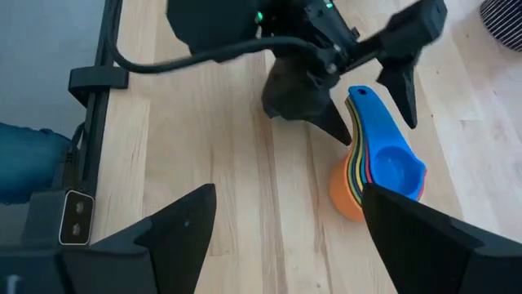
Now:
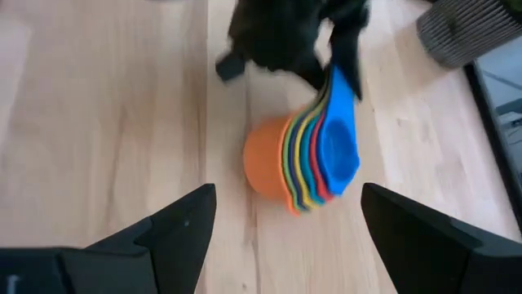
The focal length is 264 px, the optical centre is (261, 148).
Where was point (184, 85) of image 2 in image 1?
[254, 123]
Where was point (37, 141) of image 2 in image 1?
[161, 182]
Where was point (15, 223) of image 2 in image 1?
hidden
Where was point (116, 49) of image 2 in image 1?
[201, 104]
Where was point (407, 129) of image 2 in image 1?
[474, 128]
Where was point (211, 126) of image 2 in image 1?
[278, 154]
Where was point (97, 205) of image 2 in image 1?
hidden
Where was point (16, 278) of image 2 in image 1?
on the gripper
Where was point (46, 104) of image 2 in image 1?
[162, 155]
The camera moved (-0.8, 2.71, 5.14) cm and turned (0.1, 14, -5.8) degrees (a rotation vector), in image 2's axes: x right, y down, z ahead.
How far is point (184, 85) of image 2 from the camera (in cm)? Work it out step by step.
In image 1: (254, 123)
Lens distortion: small
Corrected for the turn = (254, 123) rotated by (-0.1, -14, 5.8) degrees = (191, 119)
Parallax in y = 119 - 85 = 34 px
Pixels from centre = 119 - 148 = -29 px
Depth = (focal length * move down - pixels from centre * move ahead) / parallax = (264 * 2.71 - (-29) * 5.14) / 34 = (715.44 - (-149.06)) / 34 = 864.5 / 34 = 25.4 cm
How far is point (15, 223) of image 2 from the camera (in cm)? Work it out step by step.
In image 1: hidden, so can't triangulate
Depth ≈ 17.1 cm
